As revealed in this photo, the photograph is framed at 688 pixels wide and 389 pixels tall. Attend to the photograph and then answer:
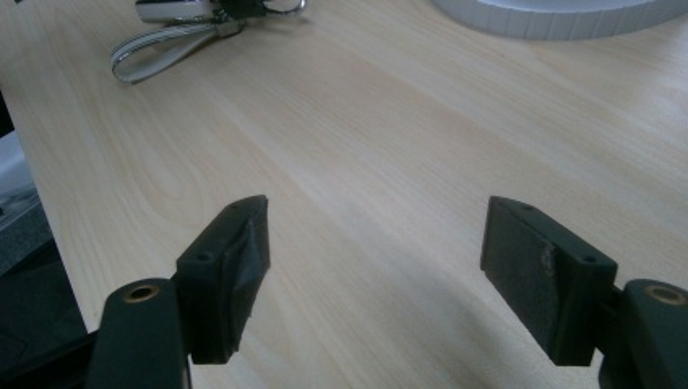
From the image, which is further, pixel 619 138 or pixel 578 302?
pixel 619 138

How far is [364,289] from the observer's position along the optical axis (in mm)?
139

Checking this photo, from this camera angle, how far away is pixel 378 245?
0.483 feet

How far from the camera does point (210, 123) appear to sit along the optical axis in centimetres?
20.3

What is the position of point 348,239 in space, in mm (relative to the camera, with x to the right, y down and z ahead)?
(2, 19, 151)

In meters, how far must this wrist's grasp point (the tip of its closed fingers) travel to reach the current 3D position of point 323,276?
0.046

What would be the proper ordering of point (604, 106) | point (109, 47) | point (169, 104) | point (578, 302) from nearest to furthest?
1. point (578, 302)
2. point (604, 106)
3. point (169, 104)
4. point (109, 47)

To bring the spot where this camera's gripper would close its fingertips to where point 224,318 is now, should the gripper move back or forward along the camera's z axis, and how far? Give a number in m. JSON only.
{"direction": "back", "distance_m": 0.043}

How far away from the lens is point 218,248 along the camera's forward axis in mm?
70

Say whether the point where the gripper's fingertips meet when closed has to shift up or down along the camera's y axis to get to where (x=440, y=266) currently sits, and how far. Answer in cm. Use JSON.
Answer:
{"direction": "down", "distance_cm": 2.2}

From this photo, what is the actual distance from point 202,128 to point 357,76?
9.4 cm

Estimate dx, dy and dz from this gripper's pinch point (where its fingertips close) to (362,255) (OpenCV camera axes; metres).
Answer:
(-0.001, 0.019, 0.034)

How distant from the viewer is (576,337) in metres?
0.070

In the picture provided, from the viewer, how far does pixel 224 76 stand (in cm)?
22.2

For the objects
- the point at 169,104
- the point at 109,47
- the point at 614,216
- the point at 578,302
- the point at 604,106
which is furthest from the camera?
the point at 109,47

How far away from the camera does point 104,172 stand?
0.653ft

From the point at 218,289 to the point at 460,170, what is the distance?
0.399ft

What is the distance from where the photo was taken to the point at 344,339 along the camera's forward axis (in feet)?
0.430

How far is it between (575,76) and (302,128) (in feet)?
0.452

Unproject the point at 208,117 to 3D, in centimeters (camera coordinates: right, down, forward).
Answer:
(-7.9, -4.5, 20.6)

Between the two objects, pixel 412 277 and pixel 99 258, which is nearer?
pixel 412 277

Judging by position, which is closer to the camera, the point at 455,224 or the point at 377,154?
the point at 455,224

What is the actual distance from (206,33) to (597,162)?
9.29 inches

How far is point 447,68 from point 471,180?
7.2 centimetres

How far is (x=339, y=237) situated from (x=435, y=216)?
4.2 cm

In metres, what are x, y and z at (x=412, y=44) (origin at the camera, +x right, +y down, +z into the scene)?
(0.040, -0.087, 0.204)

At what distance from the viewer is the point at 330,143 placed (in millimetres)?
179
